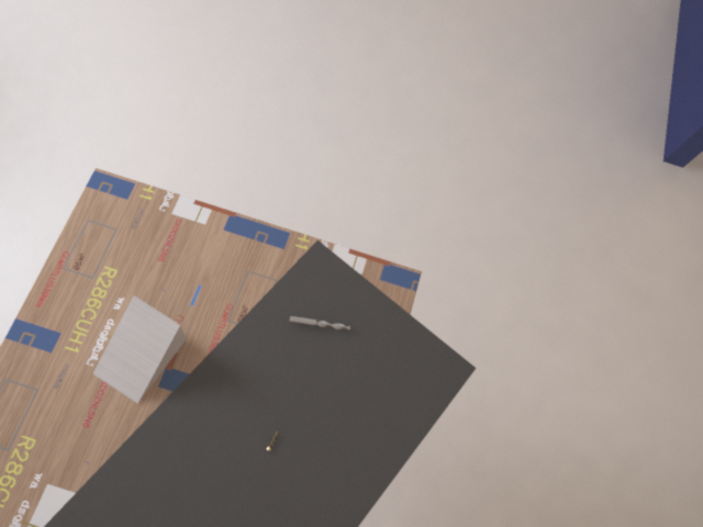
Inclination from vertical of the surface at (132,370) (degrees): 58 degrees
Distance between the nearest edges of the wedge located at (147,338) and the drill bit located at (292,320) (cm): 16.8 cm
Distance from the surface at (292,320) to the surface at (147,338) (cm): 22.9 cm
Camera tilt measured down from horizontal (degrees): 67 degrees
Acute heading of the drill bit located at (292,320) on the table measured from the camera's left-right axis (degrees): 7 degrees
